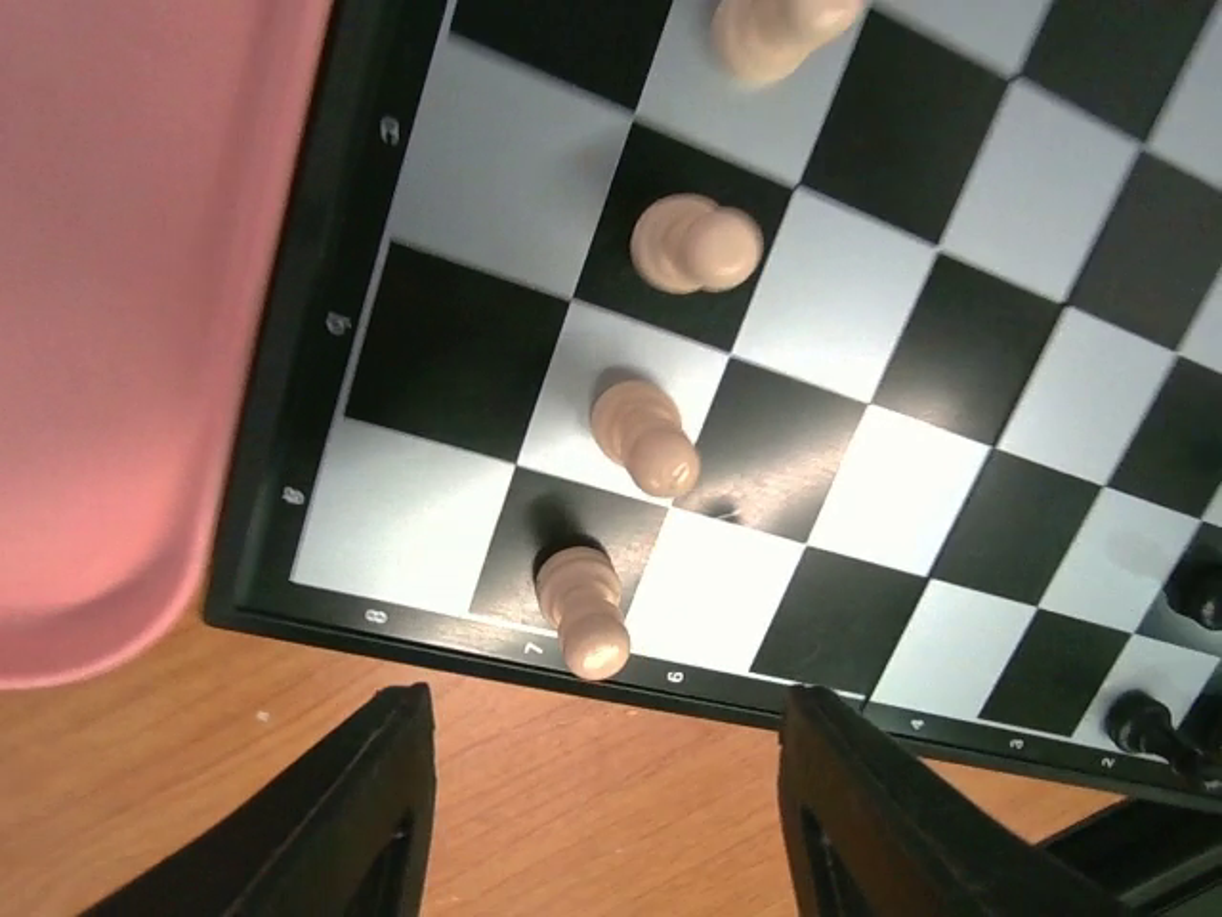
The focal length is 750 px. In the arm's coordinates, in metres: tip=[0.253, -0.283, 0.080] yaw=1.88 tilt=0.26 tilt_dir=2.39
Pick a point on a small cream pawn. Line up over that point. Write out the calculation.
Small cream pawn: pixel (579, 581)
Spot straight below the gripper: (562, 599)
Offset right in the picture ~ 0.004 m
Offset up in the picture ~ 0.000 m
Picture right, in the arm's axes = (cos(yaw), sin(yaw)) = (cos(1.88), sin(1.88)) = (-0.304, 0.953)
Picture up, in the arm's axes = (-sin(yaw), cos(yaw)) = (-0.953, -0.304)
Move = offset right * picture right + offset up * picture up = 0.004 * (-0.304, 0.953) + 0.000 * (-0.953, -0.304) = (-0.001, 0.004) m
Goal = tip + move = (0.253, -0.283) + (-0.001, 0.004) = (0.252, -0.279) m
Distance to move = sqrt((-0.001)**2 + 0.004**2) = 0.004 m
Lined up to begin with (within 0.02 m)? 0.004 < 0.02, so yes
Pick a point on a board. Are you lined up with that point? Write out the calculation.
Board: pixel (951, 405)
Spot straight below the gripper: (562, 599)
Offset right in the picture ~ 0.083 m
Offset up in the picture ~ 0.027 m
Picture right, in the arm's axes = (cos(yaw), sin(yaw)) = (cos(1.88), sin(1.88)) = (-0.304, 0.953)
Picture up, in the arm's axes = (-sin(yaw), cos(yaw)) = (-0.953, -0.304)
Move = offset right * picture right + offset up * picture up = 0.083 * (-0.304, 0.953) + 0.027 * (-0.953, -0.304) = (-0.051, 0.071) m
Goal = tip + move = (0.253, -0.283) + (-0.051, 0.071) = (0.202, -0.212) m
Distance to move = sqrt((-0.051)**2 + 0.071**2) = 0.087 m
Lined up (within 0.02 m)? 0.087 >= 0.02, so no
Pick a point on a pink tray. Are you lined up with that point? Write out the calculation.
Pink tray: pixel (149, 113)
Spot straight below the gripper: (562, 599)
Offset right in the picture ~ -0.062 m
Offset up in the picture ~ 0.080 m
Picture right, in the arm's axes = (cos(yaw), sin(yaw)) = (cos(1.88), sin(1.88)) = (-0.304, 0.953)
Picture up, in the arm's axes = (-sin(yaw), cos(yaw)) = (-0.953, -0.304)
Move = offset right * picture right + offset up * picture up = -0.062 * (-0.304, 0.953) + 0.080 * (-0.953, -0.304) = (-0.057, -0.083) m
Goal = tip + move = (0.253, -0.283) + (-0.057, -0.083) = (0.196, -0.366) m
Distance to move = sqrt((-0.057)**2 + (-0.083)**2) = 0.101 m
Lined up (within 0.02 m)? 0.101 >= 0.02, so no
